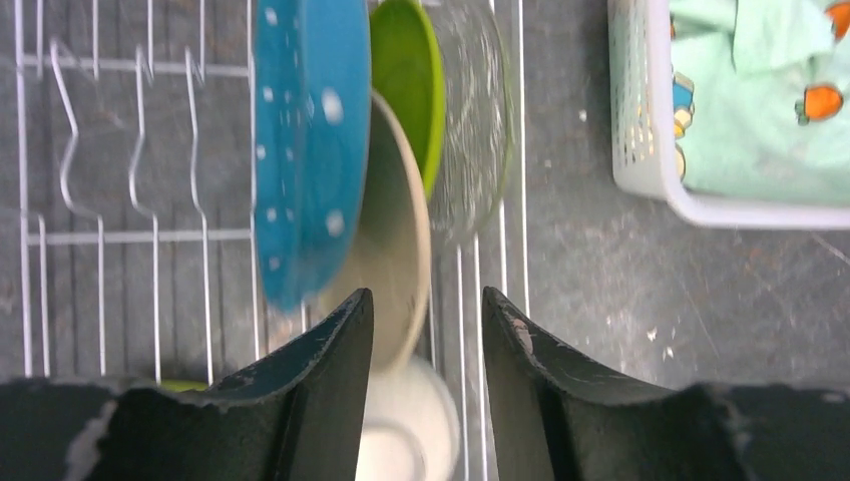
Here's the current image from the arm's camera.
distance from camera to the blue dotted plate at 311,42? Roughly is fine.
About 0.13 m.
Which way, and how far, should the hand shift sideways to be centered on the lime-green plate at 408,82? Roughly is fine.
Left by 0.01 m.
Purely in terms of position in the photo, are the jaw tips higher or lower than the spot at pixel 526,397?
Higher.
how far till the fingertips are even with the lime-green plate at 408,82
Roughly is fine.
About 0.12 m.
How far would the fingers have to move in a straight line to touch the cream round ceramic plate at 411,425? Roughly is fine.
About 0.13 m.
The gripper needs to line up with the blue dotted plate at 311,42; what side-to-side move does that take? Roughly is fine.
Left by 0.04 m.
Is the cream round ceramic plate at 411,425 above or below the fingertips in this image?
Below.
